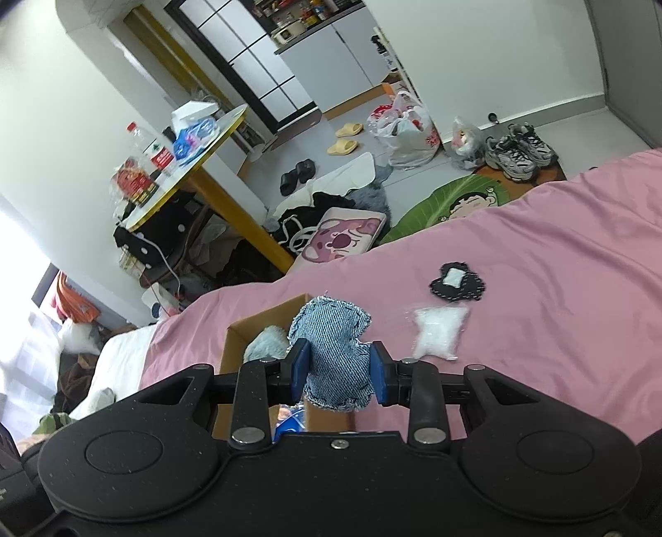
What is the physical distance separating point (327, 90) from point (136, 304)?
201.1cm

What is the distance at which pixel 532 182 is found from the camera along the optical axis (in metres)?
0.903

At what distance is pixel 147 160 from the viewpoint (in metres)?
0.777

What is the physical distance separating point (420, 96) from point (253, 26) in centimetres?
203.7

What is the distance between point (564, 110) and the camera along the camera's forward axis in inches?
37.13

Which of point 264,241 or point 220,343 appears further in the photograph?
point 264,241

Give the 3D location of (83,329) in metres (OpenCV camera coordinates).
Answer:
(-1.909, 0.417, 1.670)

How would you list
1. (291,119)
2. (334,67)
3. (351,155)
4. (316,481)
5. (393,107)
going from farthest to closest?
1. (291,119)
2. (334,67)
3. (351,155)
4. (393,107)
5. (316,481)

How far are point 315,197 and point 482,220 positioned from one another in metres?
1.076

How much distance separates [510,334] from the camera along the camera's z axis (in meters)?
0.296

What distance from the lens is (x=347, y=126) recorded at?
1.866m

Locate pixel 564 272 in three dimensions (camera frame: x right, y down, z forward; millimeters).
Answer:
(261, -1, 290)

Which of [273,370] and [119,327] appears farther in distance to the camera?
[119,327]

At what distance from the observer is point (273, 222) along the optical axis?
149.2 centimetres

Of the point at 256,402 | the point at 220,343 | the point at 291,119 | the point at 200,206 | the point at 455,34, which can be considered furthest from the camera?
the point at 291,119

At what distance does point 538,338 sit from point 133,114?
5.529 ft

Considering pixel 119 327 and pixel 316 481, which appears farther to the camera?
pixel 119 327

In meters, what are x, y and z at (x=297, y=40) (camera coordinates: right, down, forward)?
(-0.315, -1.706, 1.763)

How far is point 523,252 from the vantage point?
337 mm

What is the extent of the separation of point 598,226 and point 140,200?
1058mm

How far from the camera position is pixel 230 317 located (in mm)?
594

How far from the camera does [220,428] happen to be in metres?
0.324

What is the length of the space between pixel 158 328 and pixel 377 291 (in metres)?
0.669
